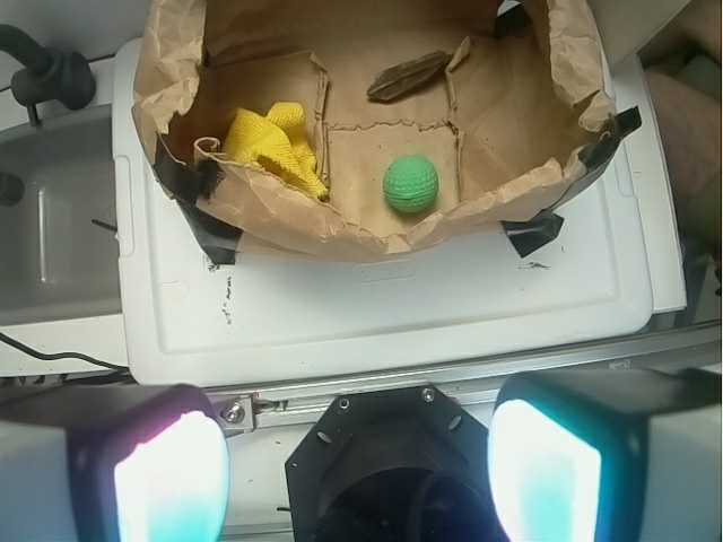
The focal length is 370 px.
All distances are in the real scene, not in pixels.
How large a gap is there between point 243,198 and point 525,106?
234 millimetres

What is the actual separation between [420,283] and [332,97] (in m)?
0.160

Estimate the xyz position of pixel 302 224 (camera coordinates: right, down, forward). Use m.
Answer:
(-0.017, -0.022, 0.157)

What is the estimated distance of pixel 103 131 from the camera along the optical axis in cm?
31.1

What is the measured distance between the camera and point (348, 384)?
277mm

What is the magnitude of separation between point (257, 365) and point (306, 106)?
20.1 cm

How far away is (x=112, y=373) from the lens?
29.3cm

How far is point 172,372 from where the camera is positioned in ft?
0.921

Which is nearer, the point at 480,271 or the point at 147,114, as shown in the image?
the point at 147,114

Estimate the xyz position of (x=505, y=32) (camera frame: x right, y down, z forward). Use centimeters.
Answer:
(12.4, -18.7, 27.2)

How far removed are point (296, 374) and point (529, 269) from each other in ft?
0.627

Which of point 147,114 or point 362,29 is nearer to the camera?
point 147,114

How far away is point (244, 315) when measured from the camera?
0.281m

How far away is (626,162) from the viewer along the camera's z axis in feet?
0.909

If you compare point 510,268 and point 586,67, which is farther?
point 510,268

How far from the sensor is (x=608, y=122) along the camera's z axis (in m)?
0.162

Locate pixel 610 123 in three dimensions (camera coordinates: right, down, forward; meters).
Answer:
(0.121, -0.070, 0.160)

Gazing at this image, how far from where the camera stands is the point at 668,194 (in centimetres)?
27.6

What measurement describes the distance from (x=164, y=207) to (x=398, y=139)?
0.190m

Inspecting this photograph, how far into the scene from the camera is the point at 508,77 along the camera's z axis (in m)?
0.280

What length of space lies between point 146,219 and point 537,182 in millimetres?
274
